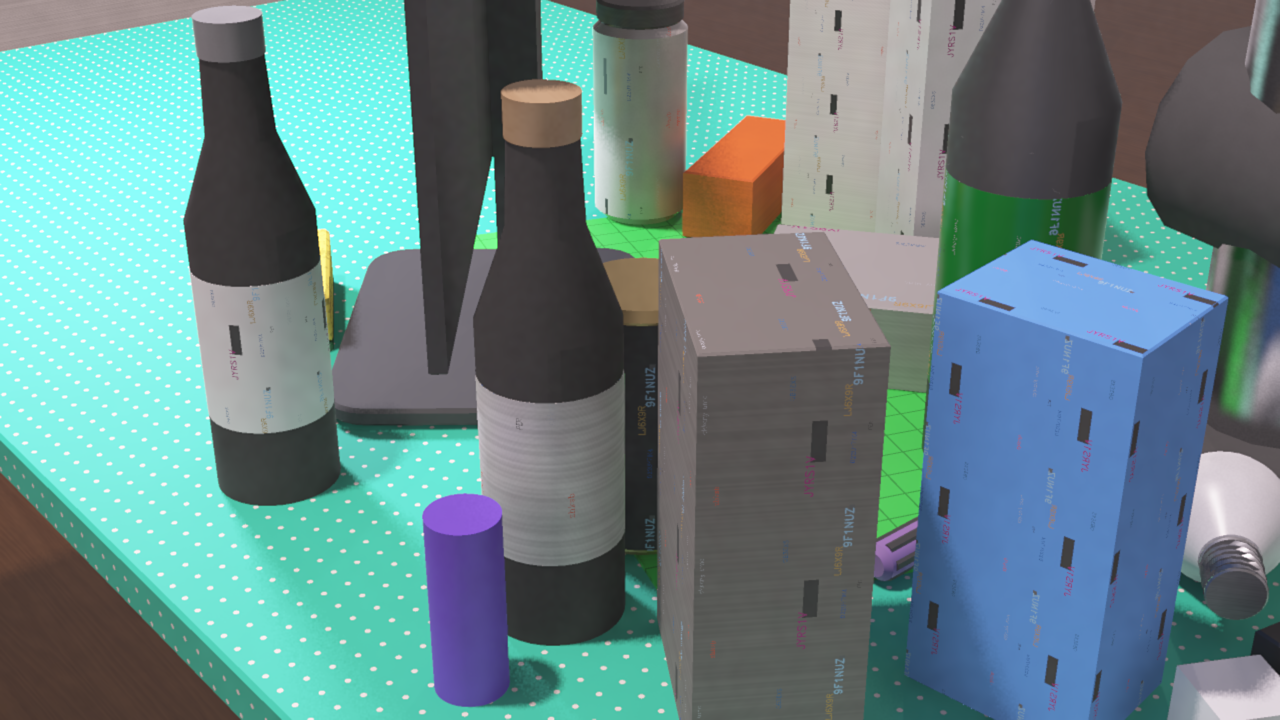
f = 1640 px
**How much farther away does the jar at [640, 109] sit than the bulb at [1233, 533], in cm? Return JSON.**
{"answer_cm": 38.0}

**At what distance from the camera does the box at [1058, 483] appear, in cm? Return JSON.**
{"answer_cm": 58.4}

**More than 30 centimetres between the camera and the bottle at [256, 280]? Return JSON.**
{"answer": true}

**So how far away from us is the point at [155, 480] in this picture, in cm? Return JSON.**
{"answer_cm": 80.9}

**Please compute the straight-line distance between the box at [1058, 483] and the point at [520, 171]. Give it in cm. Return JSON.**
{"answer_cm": 22.7}

